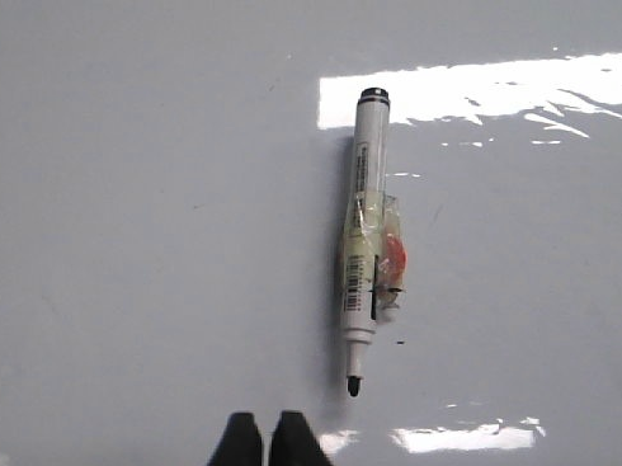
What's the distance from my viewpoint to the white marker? 0.261 m
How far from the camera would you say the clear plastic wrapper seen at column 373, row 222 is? 0.264 m
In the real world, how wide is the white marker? 0.016 m
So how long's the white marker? 0.137 m
